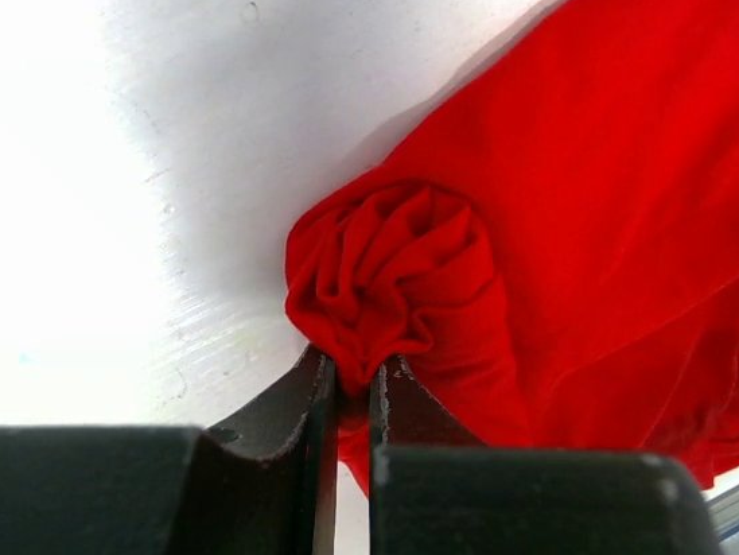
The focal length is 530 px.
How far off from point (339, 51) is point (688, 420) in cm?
23.6

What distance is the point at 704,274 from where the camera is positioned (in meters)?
0.182

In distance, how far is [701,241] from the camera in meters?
0.177

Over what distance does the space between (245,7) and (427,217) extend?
66 millimetres

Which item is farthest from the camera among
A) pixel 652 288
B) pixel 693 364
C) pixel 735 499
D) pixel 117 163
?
pixel 735 499

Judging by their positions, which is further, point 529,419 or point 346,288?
point 529,419

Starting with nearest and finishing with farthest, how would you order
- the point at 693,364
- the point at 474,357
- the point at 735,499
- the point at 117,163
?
the point at 117,163 < the point at 474,357 < the point at 693,364 < the point at 735,499

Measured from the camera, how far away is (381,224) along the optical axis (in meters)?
0.138

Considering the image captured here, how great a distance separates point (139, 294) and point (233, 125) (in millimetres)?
52

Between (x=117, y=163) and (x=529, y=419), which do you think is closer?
(x=117, y=163)

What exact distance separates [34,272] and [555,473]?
13.3 cm

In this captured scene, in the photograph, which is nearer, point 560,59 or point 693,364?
point 560,59

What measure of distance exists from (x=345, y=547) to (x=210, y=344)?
0.341 ft

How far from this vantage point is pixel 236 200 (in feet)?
0.432

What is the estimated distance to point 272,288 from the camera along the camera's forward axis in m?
0.151

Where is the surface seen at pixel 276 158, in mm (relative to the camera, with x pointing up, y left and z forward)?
(29, 23, 129)

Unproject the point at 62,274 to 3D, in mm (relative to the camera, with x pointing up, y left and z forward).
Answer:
(1, 75, 130)

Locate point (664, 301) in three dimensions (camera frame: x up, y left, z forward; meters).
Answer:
(-0.008, -0.106, 0.185)

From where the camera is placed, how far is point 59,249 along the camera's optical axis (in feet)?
0.414

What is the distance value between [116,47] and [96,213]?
0.038 metres

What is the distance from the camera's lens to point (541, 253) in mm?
158

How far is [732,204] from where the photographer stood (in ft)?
0.567

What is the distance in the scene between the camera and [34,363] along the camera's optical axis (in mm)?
142
